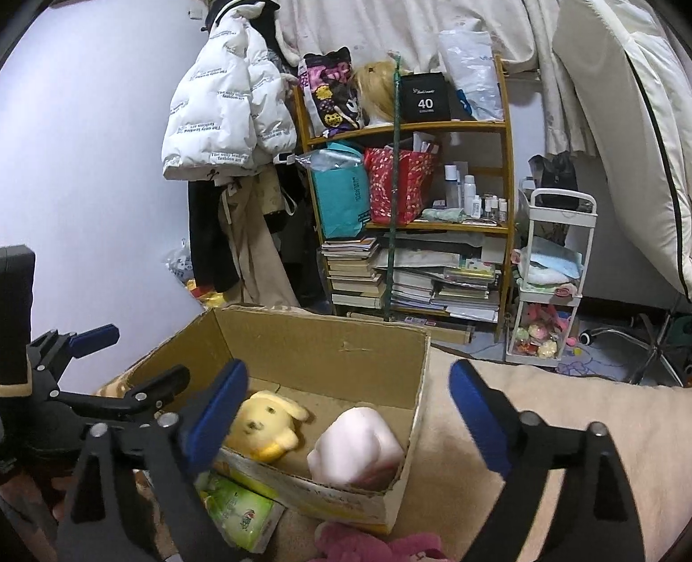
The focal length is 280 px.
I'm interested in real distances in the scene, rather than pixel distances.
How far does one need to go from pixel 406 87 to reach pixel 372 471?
91.7cm

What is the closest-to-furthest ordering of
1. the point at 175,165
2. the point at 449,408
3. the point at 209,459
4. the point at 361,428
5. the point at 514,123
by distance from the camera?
the point at 209,459, the point at 361,428, the point at 449,408, the point at 175,165, the point at 514,123

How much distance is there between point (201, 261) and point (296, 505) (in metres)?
1.006

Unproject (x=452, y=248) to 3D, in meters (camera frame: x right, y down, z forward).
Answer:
(0.377, -0.115, 0.921)

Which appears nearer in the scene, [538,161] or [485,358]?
[538,161]

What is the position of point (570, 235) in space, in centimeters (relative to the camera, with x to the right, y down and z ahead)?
(77.8, -16.1, 71.2)

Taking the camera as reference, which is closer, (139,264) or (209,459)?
(209,459)

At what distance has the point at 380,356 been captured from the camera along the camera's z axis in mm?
244

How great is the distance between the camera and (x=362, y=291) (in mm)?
1061

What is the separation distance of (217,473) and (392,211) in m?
0.776

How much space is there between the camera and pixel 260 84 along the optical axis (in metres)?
0.721

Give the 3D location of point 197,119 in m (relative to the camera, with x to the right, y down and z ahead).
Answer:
(-0.432, -0.471, 0.617)

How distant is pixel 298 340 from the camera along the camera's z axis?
0.271 m

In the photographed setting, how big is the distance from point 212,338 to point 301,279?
912 millimetres

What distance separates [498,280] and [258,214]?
0.913 m

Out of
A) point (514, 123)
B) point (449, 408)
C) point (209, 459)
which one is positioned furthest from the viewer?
point (514, 123)

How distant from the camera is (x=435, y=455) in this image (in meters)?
0.213

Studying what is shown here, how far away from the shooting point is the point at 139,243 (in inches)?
36.92

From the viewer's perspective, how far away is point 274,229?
42.81 inches

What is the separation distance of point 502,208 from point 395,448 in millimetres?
841

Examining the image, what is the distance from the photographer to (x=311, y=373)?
0.286m

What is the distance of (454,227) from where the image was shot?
2.673 feet

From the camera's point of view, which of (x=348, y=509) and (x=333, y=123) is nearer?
(x=348, y=509)
